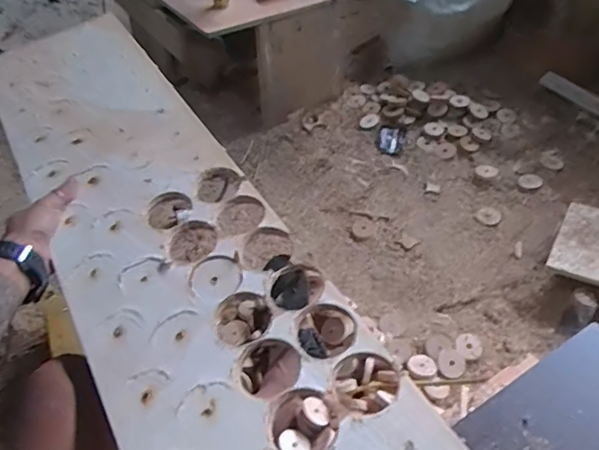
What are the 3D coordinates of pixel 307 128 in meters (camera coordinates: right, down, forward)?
(0.023, -0.277, 1.539)

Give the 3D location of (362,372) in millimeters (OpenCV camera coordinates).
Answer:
(113, 262, 947)

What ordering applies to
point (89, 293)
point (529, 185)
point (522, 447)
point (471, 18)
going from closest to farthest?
point (522, 447), point (89, 293), point (529, 185), point (471, 18)

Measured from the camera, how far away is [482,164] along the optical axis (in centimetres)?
140.8

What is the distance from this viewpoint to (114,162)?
0.69m

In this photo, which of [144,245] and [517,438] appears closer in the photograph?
[517,438]

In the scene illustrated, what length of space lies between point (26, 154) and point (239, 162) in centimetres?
77.0

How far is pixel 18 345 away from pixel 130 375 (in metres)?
0.78

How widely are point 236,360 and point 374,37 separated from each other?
1.57 metres

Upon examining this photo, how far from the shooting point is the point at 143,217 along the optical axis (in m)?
0.62

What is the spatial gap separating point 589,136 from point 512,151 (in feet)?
0.74

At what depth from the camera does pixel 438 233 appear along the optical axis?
4.023ft

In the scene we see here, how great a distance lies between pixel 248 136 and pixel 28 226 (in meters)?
0.99

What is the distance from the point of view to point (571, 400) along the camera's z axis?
0.47 meters

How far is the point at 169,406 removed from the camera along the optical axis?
0.45 meters

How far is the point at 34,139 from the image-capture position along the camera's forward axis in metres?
0.71

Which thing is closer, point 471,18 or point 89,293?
point 89,293

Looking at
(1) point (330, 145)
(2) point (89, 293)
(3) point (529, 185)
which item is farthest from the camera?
(1) point (330, 145)

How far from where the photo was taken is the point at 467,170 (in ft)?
4.55

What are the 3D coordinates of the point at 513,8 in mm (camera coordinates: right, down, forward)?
(665, -673, 1662)

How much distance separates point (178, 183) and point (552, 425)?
46.1cm

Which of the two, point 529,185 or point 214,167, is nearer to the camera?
point 214,167

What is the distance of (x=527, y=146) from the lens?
4.763ft
